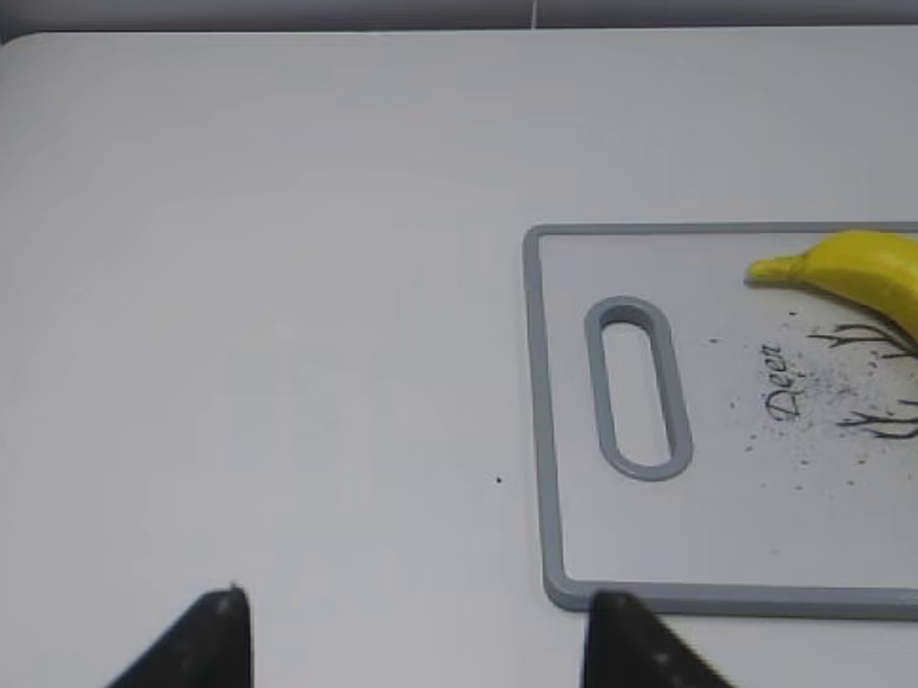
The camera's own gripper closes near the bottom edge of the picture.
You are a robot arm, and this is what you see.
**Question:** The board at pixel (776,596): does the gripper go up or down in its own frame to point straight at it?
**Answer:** down

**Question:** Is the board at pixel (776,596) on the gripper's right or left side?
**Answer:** right

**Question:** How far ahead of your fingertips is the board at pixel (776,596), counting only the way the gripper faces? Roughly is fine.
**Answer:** 21 cm

